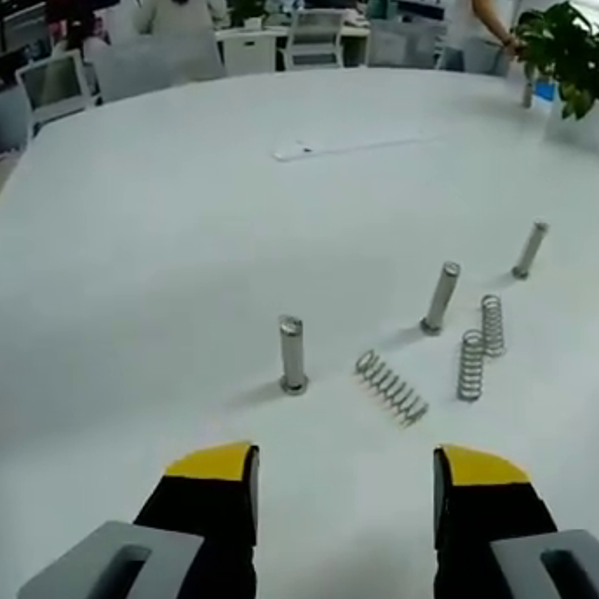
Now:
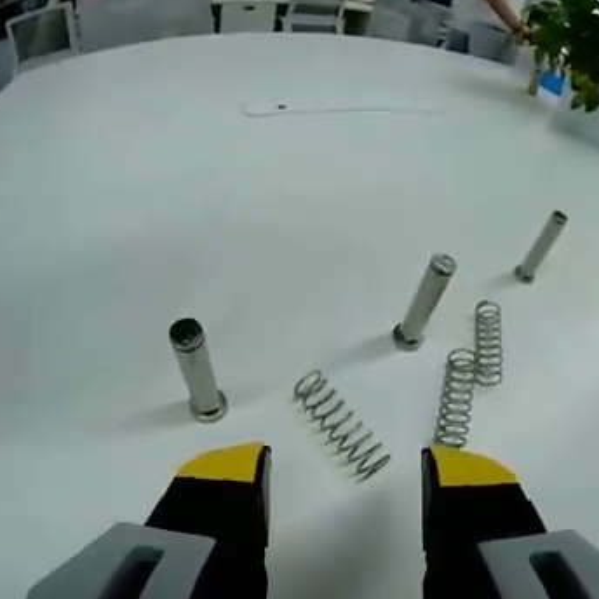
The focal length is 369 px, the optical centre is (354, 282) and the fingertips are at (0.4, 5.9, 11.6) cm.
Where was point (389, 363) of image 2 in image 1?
[419, 344]
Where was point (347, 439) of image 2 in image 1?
[397, 396]
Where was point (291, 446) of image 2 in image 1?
[357, 405]
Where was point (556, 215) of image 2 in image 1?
[537, 225]
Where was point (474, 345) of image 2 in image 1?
[481, 327]
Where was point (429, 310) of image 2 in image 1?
[444, 304]
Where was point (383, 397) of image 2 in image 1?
[418, 368]
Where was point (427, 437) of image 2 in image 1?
[451, 395]
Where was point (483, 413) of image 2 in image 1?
[491, 375]
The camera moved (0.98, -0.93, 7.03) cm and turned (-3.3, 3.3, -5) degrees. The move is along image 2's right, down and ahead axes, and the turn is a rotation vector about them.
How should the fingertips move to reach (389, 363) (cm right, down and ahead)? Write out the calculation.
Match in image 1: (419, 344)
Lens distortion: small
Without the rotation = (419, 344) rotated by (3.3, -3.3, 5) degrees = (392, 326)
Shift in y = 326 - 363 = -37 px
Pixels from centre = 326 - 282 = 44 px
Depth = (focal length * move down - pixels from centre * move ahead) / shift = (369 * (-0.93) - 44 * 7.03) / (-37) = (-343.17 - 309.32) / (-37) = -652.49 / (-37) = 17.6 cm
Right of the camera = (x - centre x) * depth / focal length = (389 - 354) * 17.6 / 369 = 1.7 cm
Down from the camera = (y - centre y) * depth / focal length = (363 - 282) * 17.6 / 369 = 3.9 cm
From the fingertips = (right, down, depth) - fingertips = (1.7, 3.9, 17.6) - (0.4, 5.9, 11.6) = (1.3, -2.0, 6.0) cm
Between the fingers? no
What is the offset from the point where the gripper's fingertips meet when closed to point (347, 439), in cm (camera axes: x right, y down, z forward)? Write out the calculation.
Match in image 1: (397, 396)
Lens distortion: small
Without the rotation = (397, 396) rotated by (3.3, -3.3, 5) degrees = (366, 375)
Shift in y = 375 - 439 = -64 px
Pixels from centre = 375 - 282 = 93 px
Depth = (focal length * move down - pixels from centre * move ahead) / shift = (369 * (-0.93) - 93 * 7.03) / (-64) = (-343.17 - 653.79) / (-64) = -996.96 / (-64) = 15.6 cm
Right of the camera ≈ -0.3 cm
Down from the camera ≈ 7.1 cm
From the fingertips = (right, down, depth) - fingertips = (-0.3, 7.1, 15.6) - (0.4, 5.9, 11.6) = (-0.7, 1.2, 4.0) cm
Between the fingers? no
